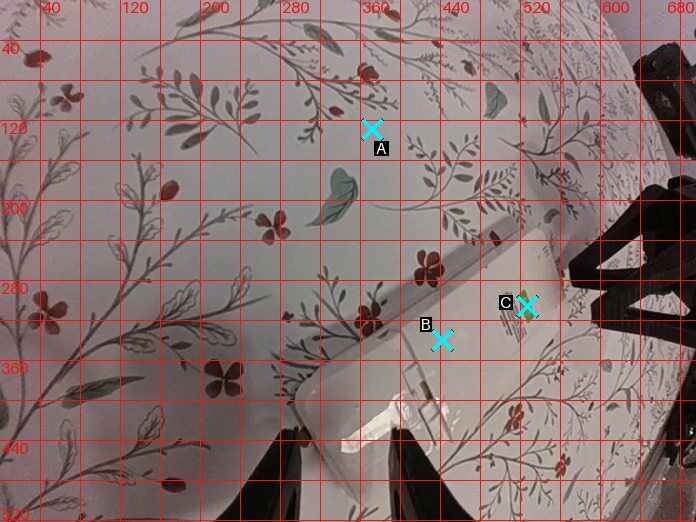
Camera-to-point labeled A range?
about 15.4 centimeters

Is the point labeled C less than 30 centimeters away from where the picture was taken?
yes

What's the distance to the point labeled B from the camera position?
about 13.3 centimeters

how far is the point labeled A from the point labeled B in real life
about 9.2 centimeters

